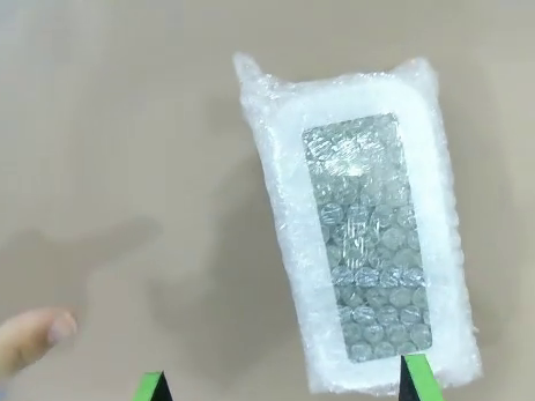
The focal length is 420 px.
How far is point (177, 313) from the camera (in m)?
0.255
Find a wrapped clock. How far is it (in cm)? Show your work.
Location: (363, 221)
Edge pixels: (276, 231), (455, 202)
Apparent size = sqrt((455 - 276)^2 + (231 - 202)^2) = 181 px
Physical size: about 8.0 cm
Depth = focal length * physical size / apparent size = 420 * 8.0 / 181 = 18.6 cm
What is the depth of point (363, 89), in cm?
16.2
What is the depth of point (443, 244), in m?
0.173
